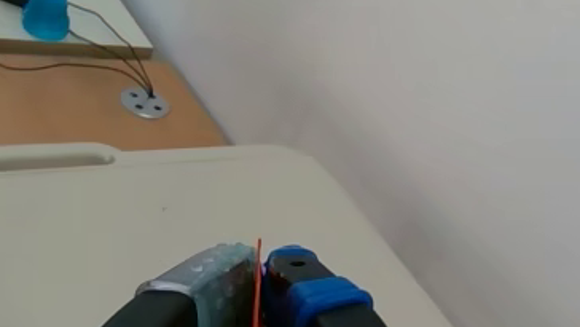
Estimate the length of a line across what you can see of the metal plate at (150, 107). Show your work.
True size ≈ 7.0 cm
Edges: (122, 97), (168, 111)
Apparent size = √((168 - 122)² + (111 - 97)²) = 48 px
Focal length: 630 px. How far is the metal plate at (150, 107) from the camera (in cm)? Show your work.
Distance = focal length × true size / apparent size = 630 × 7.0 / 48 = 91.9 cm
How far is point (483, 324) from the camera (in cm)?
70.5
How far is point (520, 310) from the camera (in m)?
0.665
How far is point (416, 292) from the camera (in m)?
0.569
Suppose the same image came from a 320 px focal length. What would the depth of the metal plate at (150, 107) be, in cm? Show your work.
Distance = focal length × true size / apparent size = 320 × 7.0 / 48 = 46.7 cm
